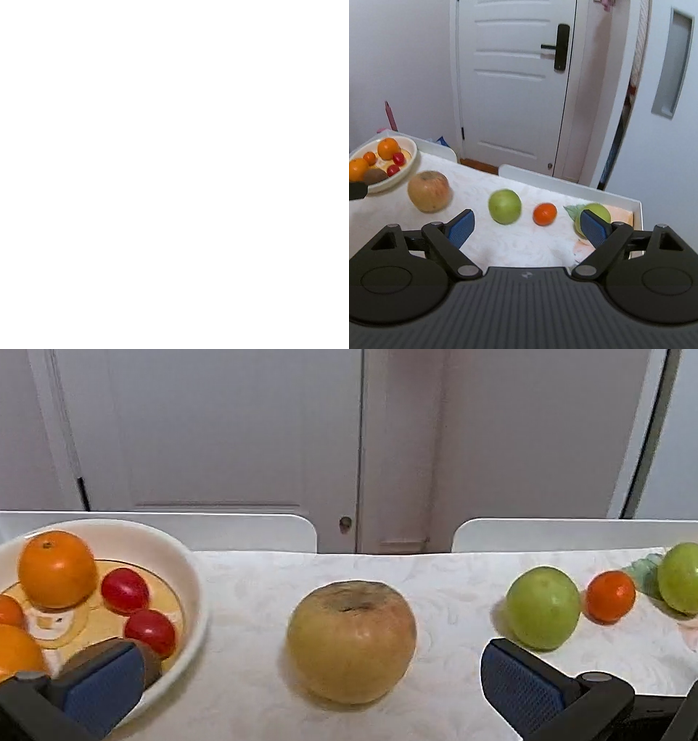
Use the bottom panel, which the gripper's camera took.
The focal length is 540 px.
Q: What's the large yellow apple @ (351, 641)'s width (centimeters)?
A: 7.3 cm.
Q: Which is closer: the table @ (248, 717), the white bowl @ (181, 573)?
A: The table.
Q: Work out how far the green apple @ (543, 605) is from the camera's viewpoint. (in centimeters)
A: 32.1 cm.
